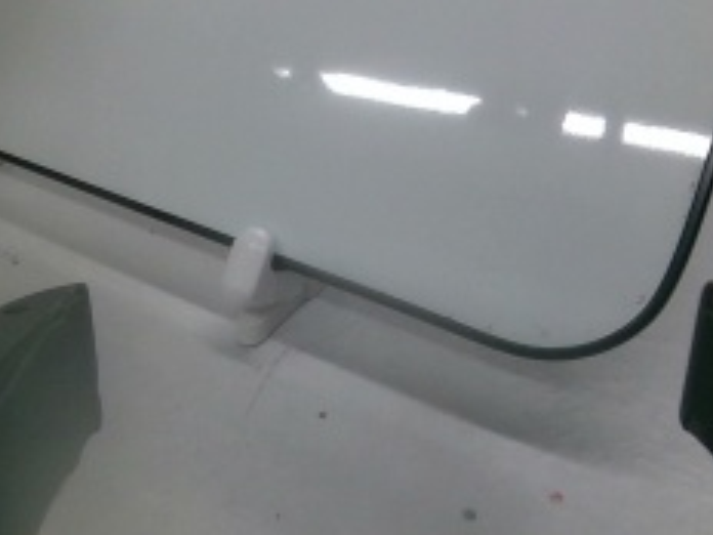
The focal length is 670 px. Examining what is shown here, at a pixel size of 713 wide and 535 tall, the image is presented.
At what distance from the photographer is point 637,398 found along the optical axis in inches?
7.26

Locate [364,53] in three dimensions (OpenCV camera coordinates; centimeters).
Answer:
(0.2, -5.9, 18.4)

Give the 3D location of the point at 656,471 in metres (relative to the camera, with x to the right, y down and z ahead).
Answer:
(0.073, 0.050, 0.167)

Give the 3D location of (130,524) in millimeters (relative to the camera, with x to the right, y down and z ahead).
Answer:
(-54, 61, 157)

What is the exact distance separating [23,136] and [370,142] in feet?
0.444

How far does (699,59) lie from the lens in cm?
15.3

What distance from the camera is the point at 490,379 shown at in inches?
7.48

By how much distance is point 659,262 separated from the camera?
153 millimetres

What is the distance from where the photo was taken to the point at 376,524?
0.514 ft

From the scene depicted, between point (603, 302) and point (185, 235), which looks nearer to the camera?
point (603, 302)

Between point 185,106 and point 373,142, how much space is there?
65mm

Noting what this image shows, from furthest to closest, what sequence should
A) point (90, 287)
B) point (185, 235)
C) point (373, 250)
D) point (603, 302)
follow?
point (185, 235) → point (90, 287) → point (373, 250) → point (603, 302)

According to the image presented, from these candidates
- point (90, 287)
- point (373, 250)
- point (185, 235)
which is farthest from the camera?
point (185, 235)

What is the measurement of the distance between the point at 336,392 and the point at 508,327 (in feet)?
0.172

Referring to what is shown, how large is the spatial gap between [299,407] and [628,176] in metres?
0.102

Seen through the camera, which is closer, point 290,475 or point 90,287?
point 290,475

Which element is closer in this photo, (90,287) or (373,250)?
(373,250)

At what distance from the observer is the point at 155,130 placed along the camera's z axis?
211 millimetres

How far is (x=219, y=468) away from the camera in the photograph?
0.168 metres

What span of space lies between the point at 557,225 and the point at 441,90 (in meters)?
0.047

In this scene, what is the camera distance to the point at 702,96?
15.2cm

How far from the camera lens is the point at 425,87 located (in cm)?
17.7

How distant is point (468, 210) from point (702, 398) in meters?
0.084
